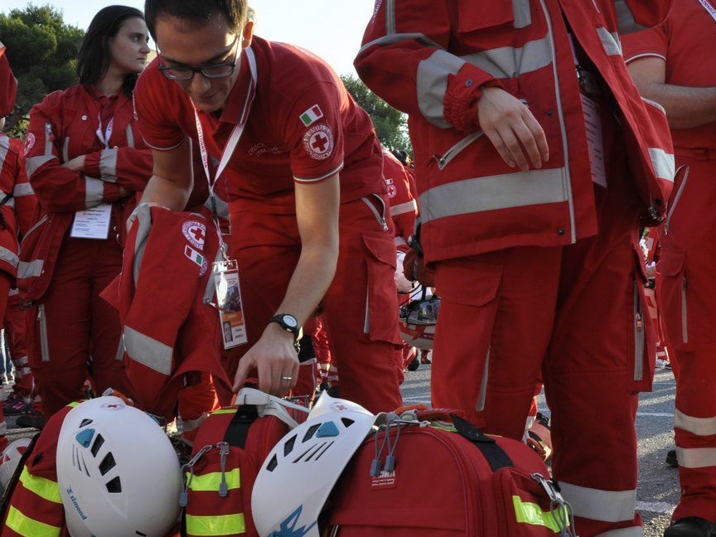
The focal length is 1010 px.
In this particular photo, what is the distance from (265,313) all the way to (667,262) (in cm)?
157

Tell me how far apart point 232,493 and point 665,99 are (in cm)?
244

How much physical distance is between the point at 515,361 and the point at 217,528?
32.8 inches

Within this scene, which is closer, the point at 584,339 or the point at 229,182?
the point at 584,339

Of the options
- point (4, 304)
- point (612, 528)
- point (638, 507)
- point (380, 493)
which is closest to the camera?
point (380, 493)

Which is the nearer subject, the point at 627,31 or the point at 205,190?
the point at 627,31

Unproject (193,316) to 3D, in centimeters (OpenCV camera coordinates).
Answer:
(-49, 14, 310)

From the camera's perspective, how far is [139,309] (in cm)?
308

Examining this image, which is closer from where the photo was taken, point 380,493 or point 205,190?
point 380,493

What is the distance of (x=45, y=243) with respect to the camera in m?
5.29

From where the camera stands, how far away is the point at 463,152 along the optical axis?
8.43ft

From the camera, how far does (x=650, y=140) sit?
8.67ft

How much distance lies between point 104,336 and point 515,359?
124 inches

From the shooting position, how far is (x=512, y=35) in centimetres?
260

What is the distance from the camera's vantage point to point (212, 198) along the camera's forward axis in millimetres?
3674

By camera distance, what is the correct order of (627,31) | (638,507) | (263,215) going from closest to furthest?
1. (627,31)
2. (263,215)
3. (638,507)

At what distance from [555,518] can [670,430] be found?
5089 mm

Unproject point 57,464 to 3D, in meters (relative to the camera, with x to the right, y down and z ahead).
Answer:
(-0.73, 0.48, 2.57)

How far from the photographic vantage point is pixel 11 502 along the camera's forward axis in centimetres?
267

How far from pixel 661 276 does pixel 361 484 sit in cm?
219

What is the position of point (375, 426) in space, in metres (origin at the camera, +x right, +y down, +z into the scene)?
(0.04, 0.34, 2.21)

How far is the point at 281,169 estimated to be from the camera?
3.66m

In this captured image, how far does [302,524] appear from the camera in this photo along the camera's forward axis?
7.06 ft
